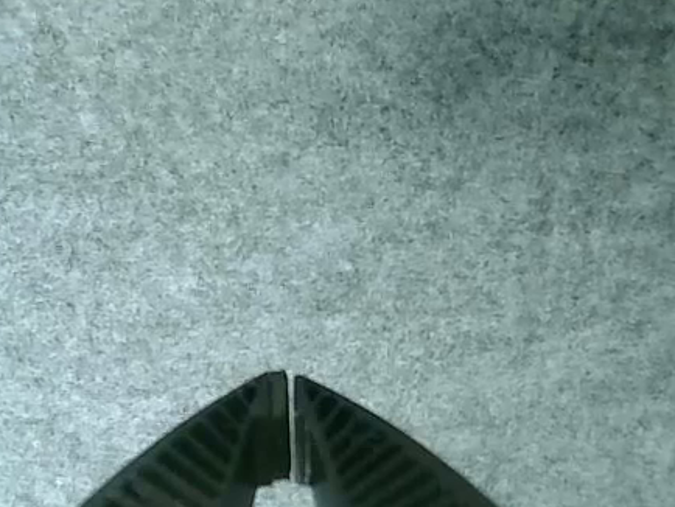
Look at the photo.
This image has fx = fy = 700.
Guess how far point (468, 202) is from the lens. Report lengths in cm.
21.0 cm
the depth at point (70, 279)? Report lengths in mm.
223 mm
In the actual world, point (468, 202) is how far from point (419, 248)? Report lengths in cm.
2.0 cm
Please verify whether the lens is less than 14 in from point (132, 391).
Yes
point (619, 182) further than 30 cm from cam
No
